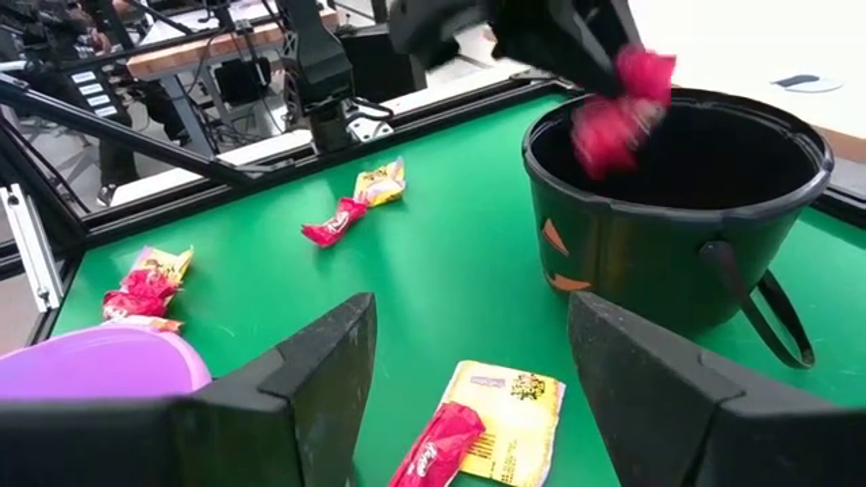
Q1. Can you confirm whether the yellow packet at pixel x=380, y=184 is narrower than 0.1 m?
A. Yes B. No
A1. A

Q2. The location of the yellow packet at pixel x=380, y=184: how do I move the candy at pixel x=326, y=234 there, using the camera's left/right, up/down and forward/back?
A. left: 0.05 m, down: 0.06 m, forward: 0.06 m B. left: 0.05 m, up: 0.06 m, forward: 0.06 m C. right: 0.05 m, down: 0.06 m, forward: 0.06 m D. right: 0.05 m, up: 0.06 m, forward: 0.06 m
A2. D

